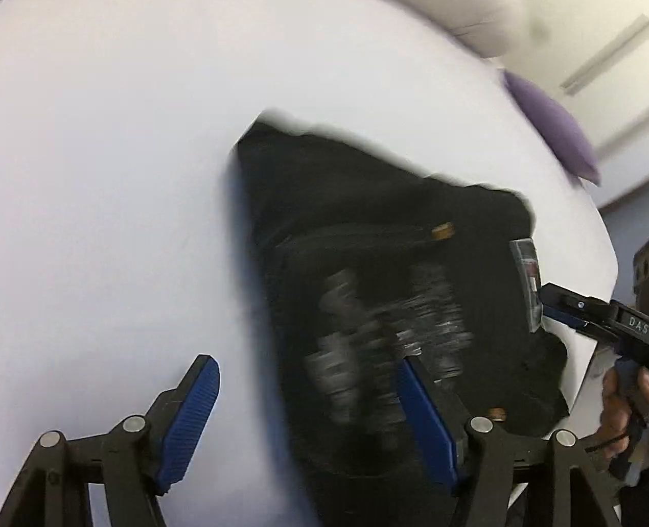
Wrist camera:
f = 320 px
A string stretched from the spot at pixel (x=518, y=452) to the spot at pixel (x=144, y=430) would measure 9.6 cm.
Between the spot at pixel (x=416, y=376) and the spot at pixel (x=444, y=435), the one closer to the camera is the spot at pixel (x=444, y=435).
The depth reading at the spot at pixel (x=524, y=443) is 6.4 cm.
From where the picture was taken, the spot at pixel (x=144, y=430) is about 6.0 cm away.
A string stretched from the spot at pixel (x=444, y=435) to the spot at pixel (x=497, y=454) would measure 1.6 cm.
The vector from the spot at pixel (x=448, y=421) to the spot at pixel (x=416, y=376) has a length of 2.3 cm.
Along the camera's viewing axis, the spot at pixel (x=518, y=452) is 6.1 cm out.
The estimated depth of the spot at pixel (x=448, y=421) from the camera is 7.4 cm.
